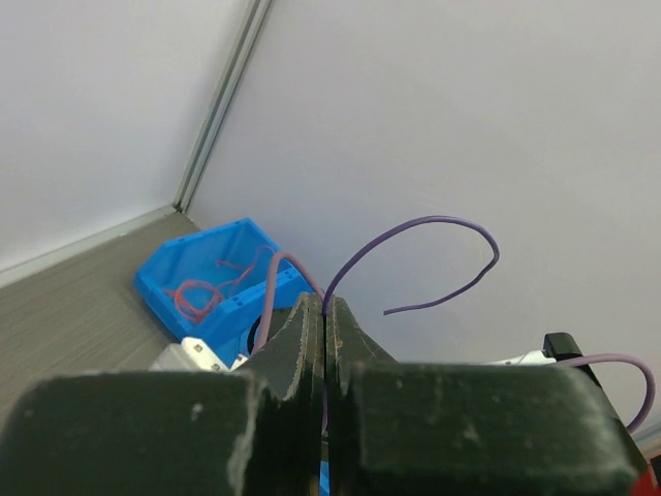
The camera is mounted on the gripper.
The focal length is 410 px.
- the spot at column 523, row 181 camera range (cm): 65.8
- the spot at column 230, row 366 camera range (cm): 67.6
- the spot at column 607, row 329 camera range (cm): 69.3
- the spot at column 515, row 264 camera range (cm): 71.3
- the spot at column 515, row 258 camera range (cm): 71.0
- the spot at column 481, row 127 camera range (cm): 65.2
